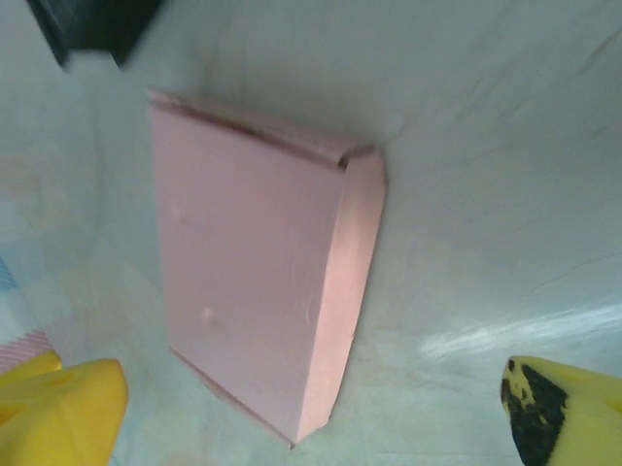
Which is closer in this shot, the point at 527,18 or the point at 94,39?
the point at 527,18

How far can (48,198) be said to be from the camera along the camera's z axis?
0.446 metres

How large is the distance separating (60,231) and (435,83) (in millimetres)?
465

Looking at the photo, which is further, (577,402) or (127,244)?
(127,244)

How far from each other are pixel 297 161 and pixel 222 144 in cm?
4.8

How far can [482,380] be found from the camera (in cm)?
18.7

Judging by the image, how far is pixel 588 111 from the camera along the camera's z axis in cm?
13.0

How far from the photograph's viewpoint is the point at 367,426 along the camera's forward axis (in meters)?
0.247

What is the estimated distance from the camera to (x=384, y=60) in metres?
0.165

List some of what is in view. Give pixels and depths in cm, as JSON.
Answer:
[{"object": "paper box", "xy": [253, 281], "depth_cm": 21.5}]

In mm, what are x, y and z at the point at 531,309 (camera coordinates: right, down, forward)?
(96, 32, 162)

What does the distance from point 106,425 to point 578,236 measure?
165mm

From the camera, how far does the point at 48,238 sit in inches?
19.30

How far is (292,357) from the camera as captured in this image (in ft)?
0.719

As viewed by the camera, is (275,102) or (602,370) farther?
(275,102)

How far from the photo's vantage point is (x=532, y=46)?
13.3 centimetres

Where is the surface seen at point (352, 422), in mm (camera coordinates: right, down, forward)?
(31, 127, 255)

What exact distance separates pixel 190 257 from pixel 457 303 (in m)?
0.160
